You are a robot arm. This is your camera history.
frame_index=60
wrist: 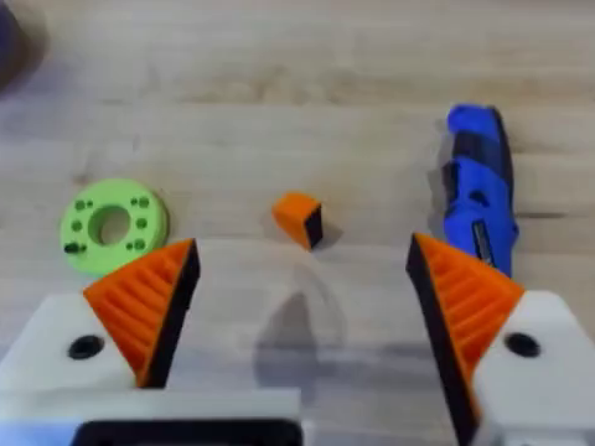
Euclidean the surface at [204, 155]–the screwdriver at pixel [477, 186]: 24.1 centimetres
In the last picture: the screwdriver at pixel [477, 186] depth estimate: 35.4 centimetres
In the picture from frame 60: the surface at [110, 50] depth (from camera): 46.9 centimetres
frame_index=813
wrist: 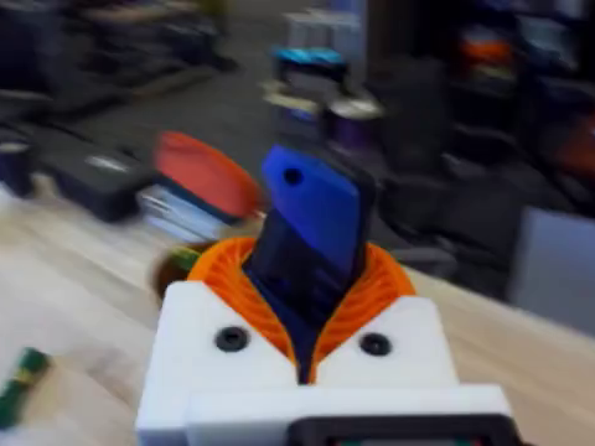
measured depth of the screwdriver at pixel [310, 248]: 16.5 centimetres
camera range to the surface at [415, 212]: 160.9 centimetres
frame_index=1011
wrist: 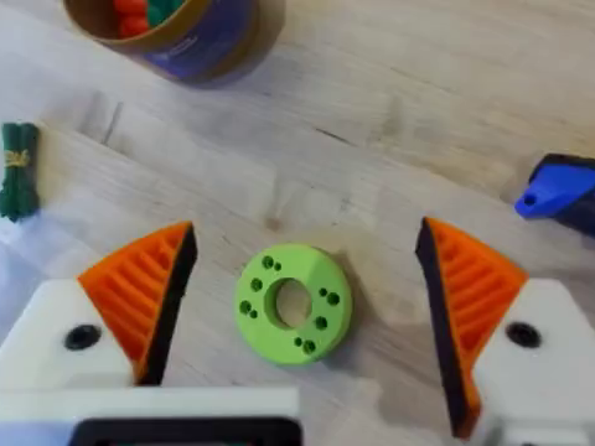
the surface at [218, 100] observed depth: 40.8 centimetres
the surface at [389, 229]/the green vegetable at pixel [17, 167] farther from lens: the green vegetable at pixel [17, 167]
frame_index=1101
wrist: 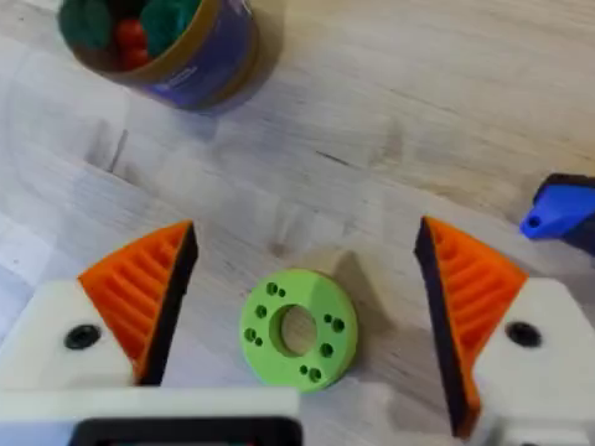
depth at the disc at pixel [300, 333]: 34.6 centimetres
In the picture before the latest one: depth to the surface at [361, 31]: 37.3 centimetres
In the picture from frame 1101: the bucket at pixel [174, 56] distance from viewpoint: 32.2 centimetres
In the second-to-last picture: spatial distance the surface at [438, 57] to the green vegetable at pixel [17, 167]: 41.0 centimetres
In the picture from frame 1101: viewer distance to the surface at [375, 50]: 37.1 centimetres
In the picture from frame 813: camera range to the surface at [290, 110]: 344.1 centimetres
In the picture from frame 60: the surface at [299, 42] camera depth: 45.3 centimetres
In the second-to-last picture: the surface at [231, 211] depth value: 38.5 centimetres
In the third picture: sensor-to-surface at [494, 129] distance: 32.6 centimetres
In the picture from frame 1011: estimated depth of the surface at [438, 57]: 34.8 centimetres
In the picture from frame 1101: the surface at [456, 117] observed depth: 33.6 centimetres
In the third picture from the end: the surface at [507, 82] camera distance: 290.0 centimetres
